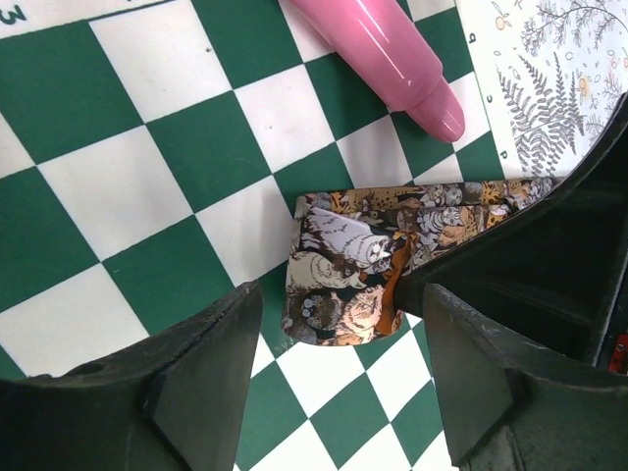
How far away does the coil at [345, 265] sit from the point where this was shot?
161 millimetres
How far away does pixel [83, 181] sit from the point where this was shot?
150 millimetres
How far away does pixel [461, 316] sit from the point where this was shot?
105 millimetres
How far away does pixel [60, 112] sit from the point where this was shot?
146 millimetres
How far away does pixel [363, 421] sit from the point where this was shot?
219 millimetres
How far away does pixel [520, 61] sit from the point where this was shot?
270 millimetres
